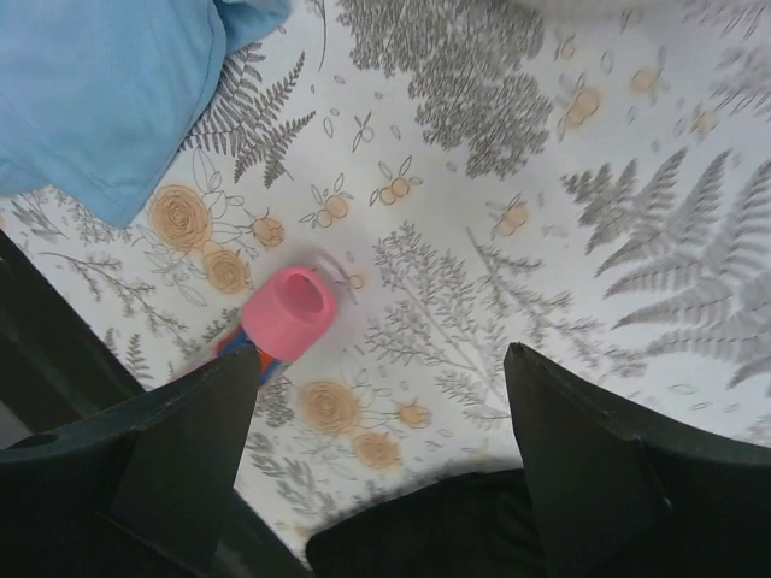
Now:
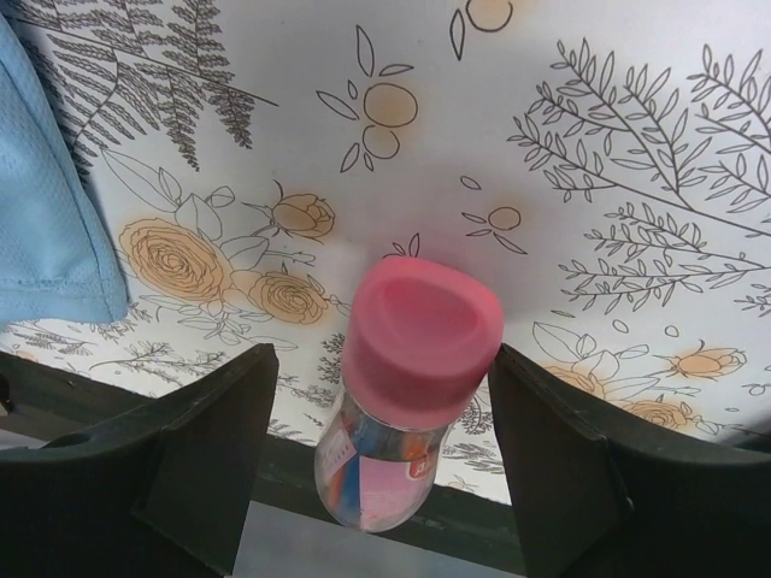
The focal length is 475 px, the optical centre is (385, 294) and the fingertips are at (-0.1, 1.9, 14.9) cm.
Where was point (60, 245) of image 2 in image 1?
[135, 171]
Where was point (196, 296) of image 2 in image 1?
[173, 243]
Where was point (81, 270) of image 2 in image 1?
[129, 189]
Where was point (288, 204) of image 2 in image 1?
[265, 221]
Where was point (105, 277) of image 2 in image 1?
[136, 201]
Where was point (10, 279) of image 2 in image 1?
[88, 168]
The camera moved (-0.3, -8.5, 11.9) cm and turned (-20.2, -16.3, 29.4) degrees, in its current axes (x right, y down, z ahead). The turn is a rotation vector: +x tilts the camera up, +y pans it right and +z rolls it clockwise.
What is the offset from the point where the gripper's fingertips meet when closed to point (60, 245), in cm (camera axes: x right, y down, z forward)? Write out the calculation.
Match in image 1: (135, 171)
Lens distortion: small
Corrected for the turn = (135, 171) rotated by (20.2, 16.3, -29.4) degrees = (199, 116)
Shift in x = 199 - 60 = 139 px
Pixels from centre = 199 - 385 = -186 px
Depth = (focal length * move right - pixels from centre * move ahead) / shift = (475 * (-0.3) - (-186) * 11.9) / 139 = (-142.5 - (-2213.4)) / 139 = 2070.9 / 139 = 14.9 cm
Right of the camera = (x - centre x) * depth / focal length = (60 - 385) * 14.9 / 475 = -10.2 cm
Down from the camera = (y - centre y) * depth / focal length = (245 - 294) * 14.9 / 475 = -1.5 cm
From the fingertips = (right, down, depth) - fingertips = (-10.2, -1.5, 14.9) - (-0.1, 1.9, 14.9) = (-10.1, -3.4, 0.0) cm
Would closing now pinch that exact spot? no
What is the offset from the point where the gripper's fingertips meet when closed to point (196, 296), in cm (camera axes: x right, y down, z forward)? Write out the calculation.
Match in image 1: (173, 243)
Lens distortion: small
Corrected for the turn = (173, 243) rotated by (20.2, 16.3, -29.4) degrees = (268, 159)
Shift in y = 159 - 296 = -137 px
Pixels from centre = 159 - 294 = -135 px
Depth = (focal length * move down - pixels from centre * move ahead) / shift = (475 * (-8.5) - (-135) * 11.9) / (-137) = (-4037.5 - (-1606.5)) / (-137) = -2431 / (-137) = 17.7 cm
Right of the camera = (x - centre x) * depth / focal length = (196 - 385) * 17.7 / 475 = -7.0 cm
Down from the camera = (y - centre y) * depth / focal length = (296 - 294) * 17.7 / 475 = 0.1 cm
From the fingertips = (right, down, depth) - fingertips = (-7.0, 0.1, 17.7) - (-0.1, 1.9, 14.9) = (-6.9, -1.8, 2.8) cm
Would closing now pinch that exact spot? no
